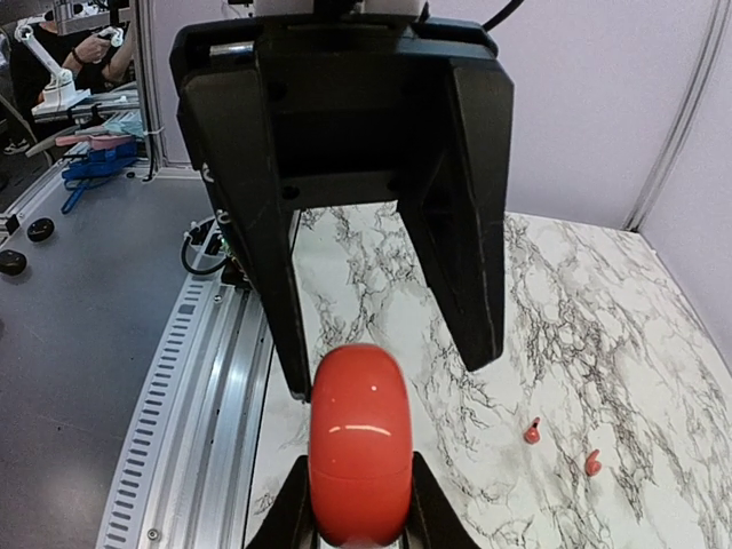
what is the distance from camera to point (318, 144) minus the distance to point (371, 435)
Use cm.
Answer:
5.9 cm
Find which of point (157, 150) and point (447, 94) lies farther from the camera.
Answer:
point (157, 150)
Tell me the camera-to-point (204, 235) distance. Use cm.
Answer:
53.9 cm
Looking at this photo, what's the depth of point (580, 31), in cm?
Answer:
51.0 cm
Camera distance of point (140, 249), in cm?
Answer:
50.0 cm
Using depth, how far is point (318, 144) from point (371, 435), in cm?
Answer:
9.4 cm
